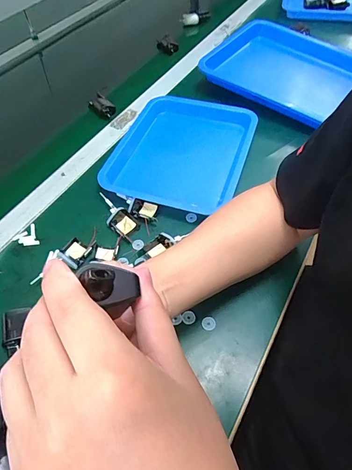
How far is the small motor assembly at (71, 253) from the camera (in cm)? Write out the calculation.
Edge pixels: (91, 246), (73, 269)
Physical size ≈ 4.3 cm
Apparent size = sqrt((91 - 73)^2 + (269 - 246)^2) = 29 px
Focal length ≈ 330 px
Depth = focal length * physical size / apparent size = 330 * 4.3 / 29 = 48.9 cm
